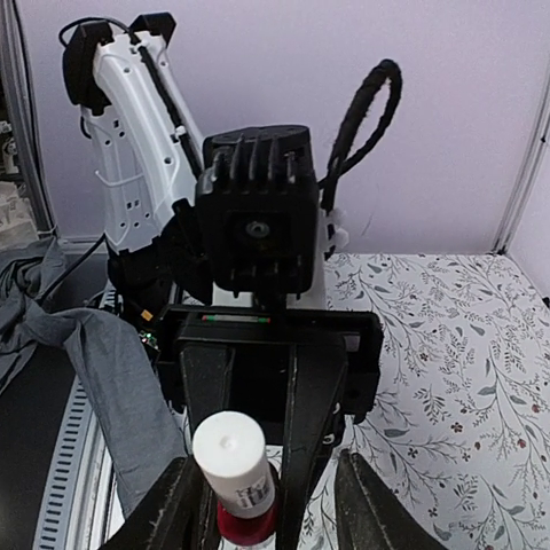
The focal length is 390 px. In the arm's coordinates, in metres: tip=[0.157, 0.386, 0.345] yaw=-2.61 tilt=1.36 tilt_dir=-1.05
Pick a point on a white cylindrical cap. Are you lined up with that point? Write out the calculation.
White cylindrical cap: at (229, 447)
Going straight down, the gripper lands at: (265, 472)
Gap right in the picture: about -0.009 m
Gap up in the picture: about -0.005 m, ignoring height (the point only appears above the landing spot because of the viewpoint)
Picture right, in the arm's axes = (cos(yaw), sin(yaw)) = (cos(-2.61), sin(-2.61)) = (-0.862, -0.507)
Picture up, in the arm's axes = (-sin(yaw), cos(yaw)) = (0.507, -0.862)
Move = gap right * picture right + gap up * picture up = -0.009 * (-0.862, -0.507) + (-0.005) * (0.507, -0.862) = (0.005, 0.009) m
New position = tip + move = (0.157, 0.386) + (0.005, 0.009) = (0.162, 0.395) m
Distance to move = sqrt(0.005^2 + 0.009^2) = 0.010 m
Lined up (within 0.02 m)? 0.010 < 0.02, so yes
